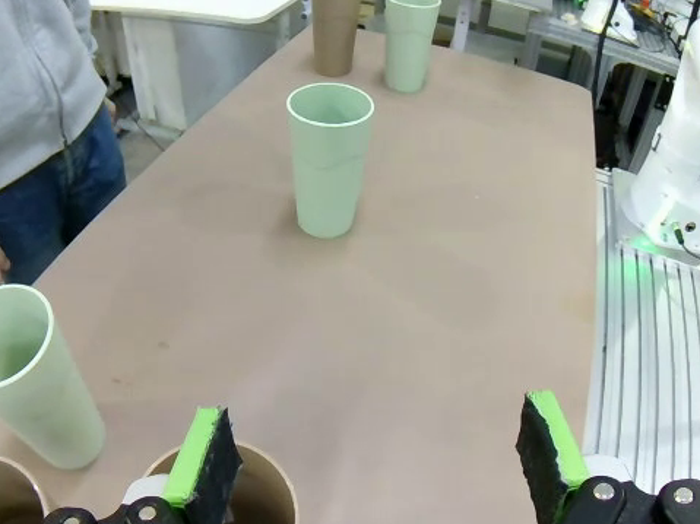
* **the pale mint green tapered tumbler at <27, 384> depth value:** 0.286 metres
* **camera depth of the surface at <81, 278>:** 0.539 metres
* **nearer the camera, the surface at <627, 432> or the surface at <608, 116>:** the surface at <627, 432>
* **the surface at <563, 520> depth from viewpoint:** 0.082 metres
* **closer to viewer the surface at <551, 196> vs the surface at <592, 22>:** the surface at <551, 196>
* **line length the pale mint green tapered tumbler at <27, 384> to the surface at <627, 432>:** 0.666 metres
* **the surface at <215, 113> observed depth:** 0.792 metres
